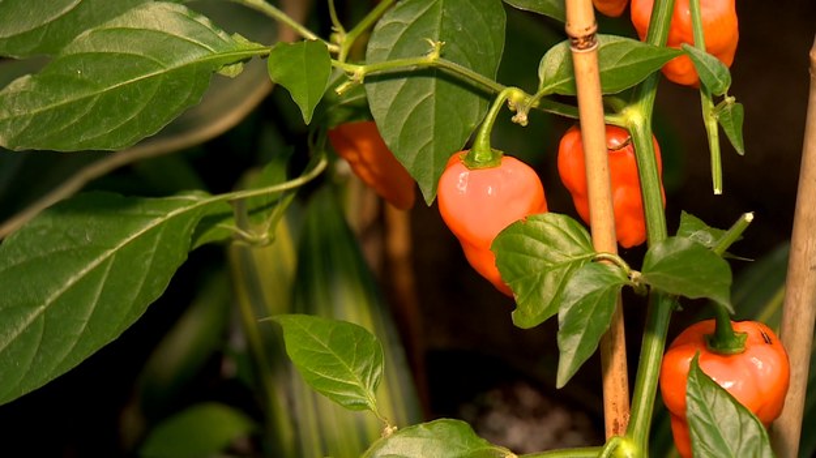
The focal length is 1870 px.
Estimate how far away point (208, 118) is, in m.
0.942
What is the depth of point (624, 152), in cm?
62.3
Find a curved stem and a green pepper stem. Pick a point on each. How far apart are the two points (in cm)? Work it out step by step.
Curved stem: pixel (649, 368), depth ≈ 58.8 cm
Green pepper stem: pixel (485, 132), depth ≈ 61.3 cm
Offset across the image ≈ 9.1 cm
Depth offset = 61.3 − 58.8 = 2.5 cm
Distance = √(offset across the image² + depth offset²) = √(9.1² + 2.5²) = 9.4 cm
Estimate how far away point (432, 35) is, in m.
0.635
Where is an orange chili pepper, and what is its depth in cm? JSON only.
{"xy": [374, 162], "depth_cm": 71.9}
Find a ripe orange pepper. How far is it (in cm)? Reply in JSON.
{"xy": [487, 206], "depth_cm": 61.5}
